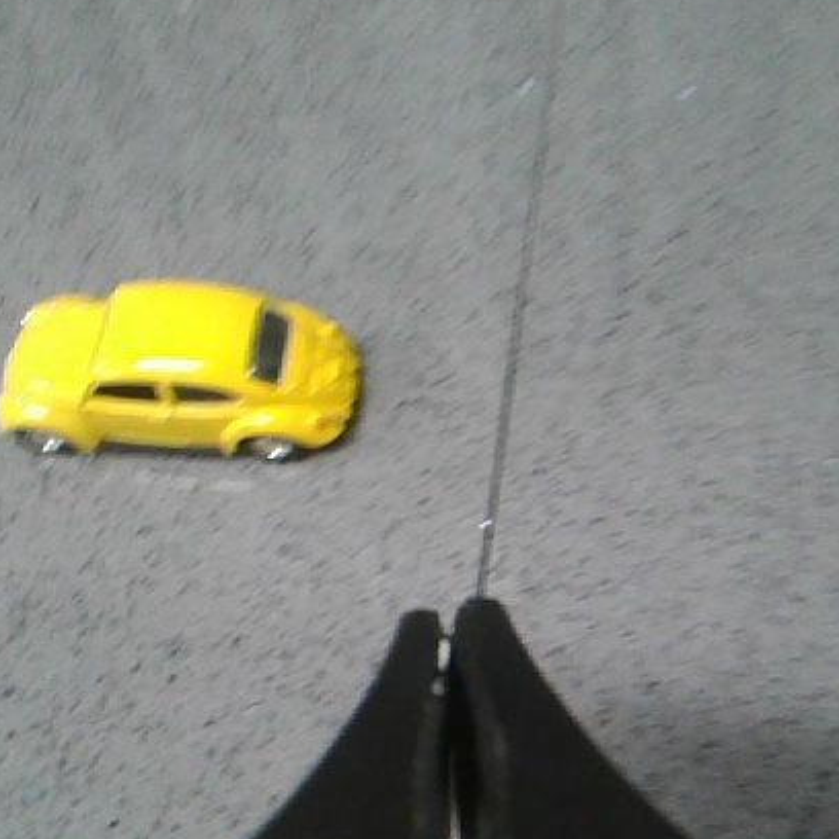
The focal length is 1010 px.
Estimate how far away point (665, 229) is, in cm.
34.5
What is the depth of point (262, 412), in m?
0.290
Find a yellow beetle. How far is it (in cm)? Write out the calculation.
Position in the image: (169, 362)
Endpoints: (4, 364), (359, 373)
Size in pixels = √((359 − 4)² + (373 − 364)²) = 355 px
Physical size ≈ 10.5 cm
Depth = focal length × physical size ÷ size in pixels = 1010 × 10.5 ÷ 355 = 29.9 cm
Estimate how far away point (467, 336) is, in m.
0.326
